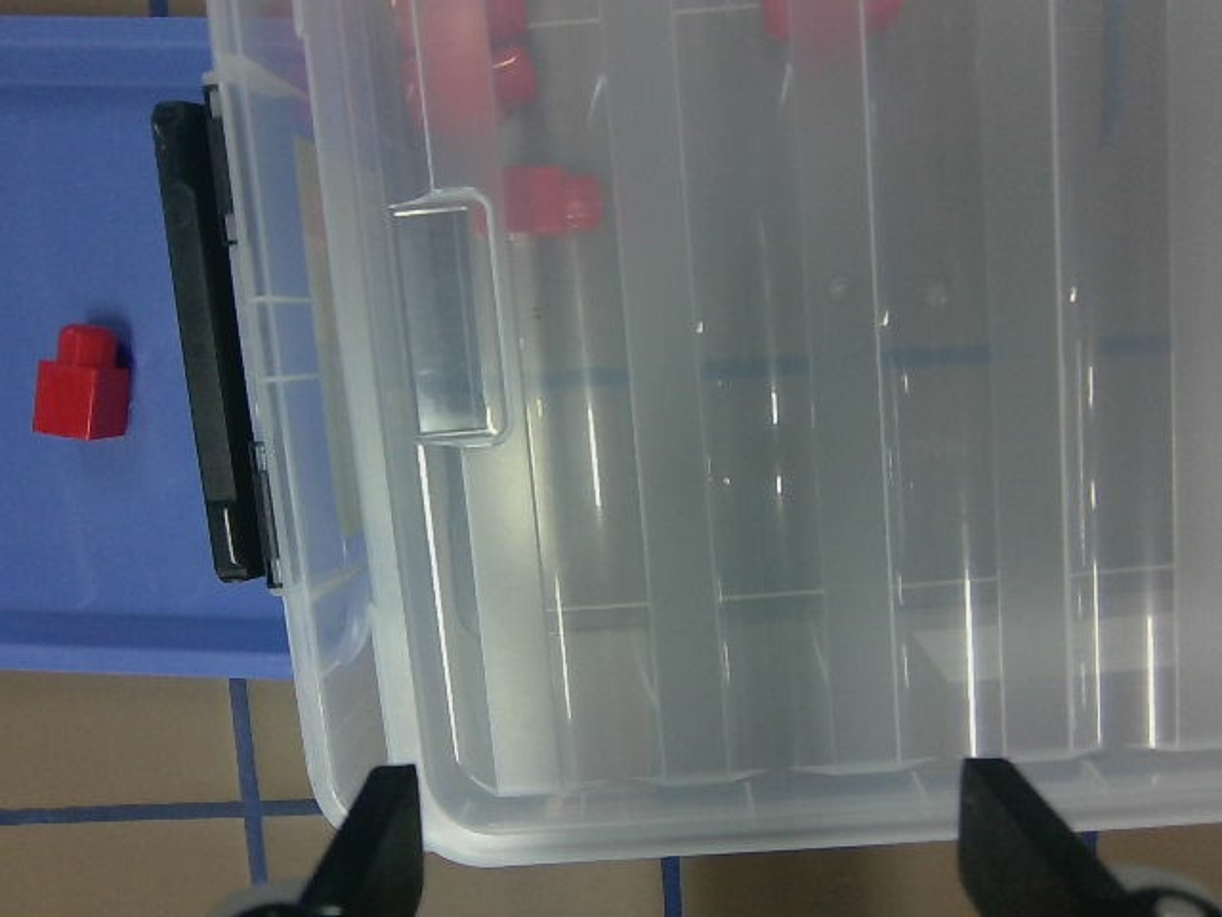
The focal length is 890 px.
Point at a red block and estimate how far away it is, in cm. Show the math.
Position in the image: (81, 386)
Edges: (82, 323), (82, 440)
Apparent size = 440 - 323 = 117 px
Real size: about 6.1 cm
Depth = focal length * real size / apparent size = 890 * 6.1 / 117 = 46.4 cm
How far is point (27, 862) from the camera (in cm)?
51.9
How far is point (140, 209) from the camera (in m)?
0.468
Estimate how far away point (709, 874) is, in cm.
51.1
